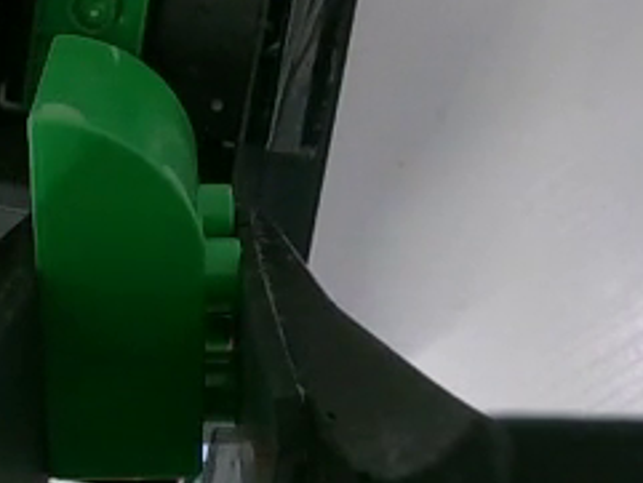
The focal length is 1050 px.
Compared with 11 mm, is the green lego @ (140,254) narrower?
No
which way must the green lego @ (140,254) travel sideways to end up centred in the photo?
Right
